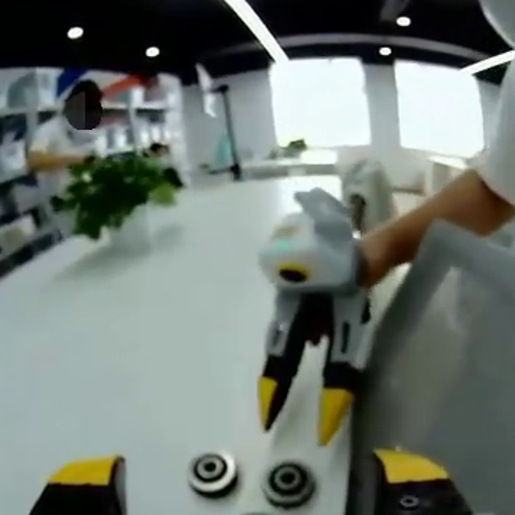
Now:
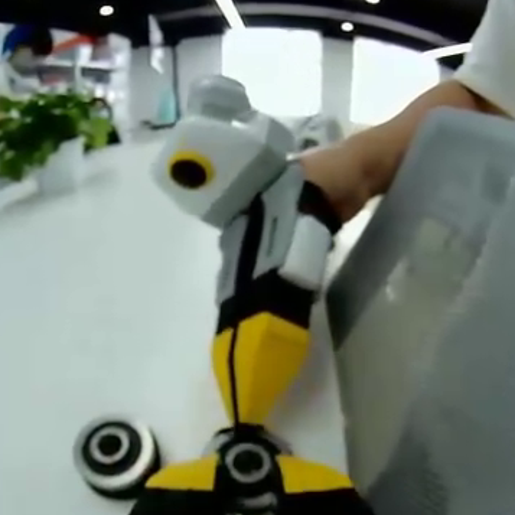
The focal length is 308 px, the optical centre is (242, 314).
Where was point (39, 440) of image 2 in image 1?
[157, 465]
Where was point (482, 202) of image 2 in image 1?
[459, 307]
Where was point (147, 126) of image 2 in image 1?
[206, 170]
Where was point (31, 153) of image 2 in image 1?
[106, 216]
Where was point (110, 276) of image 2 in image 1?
[196, 346]
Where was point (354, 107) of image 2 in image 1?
[402, 132]
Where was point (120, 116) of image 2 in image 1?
[178, 156]
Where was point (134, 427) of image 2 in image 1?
[223, 457]
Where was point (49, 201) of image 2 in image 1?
[127, 259]
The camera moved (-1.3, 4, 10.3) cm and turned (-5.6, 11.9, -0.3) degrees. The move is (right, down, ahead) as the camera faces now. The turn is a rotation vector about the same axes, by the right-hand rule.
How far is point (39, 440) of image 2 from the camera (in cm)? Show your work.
Same point in image 1: (157, 465)
Lens distortion: too large to triangulate
Depth ~ 14.1 cm
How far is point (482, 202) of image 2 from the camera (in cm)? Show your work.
Same point in image 1: (459, 307)
Lens distortion: too large to triangulate
Depth ~ 13.4 cm
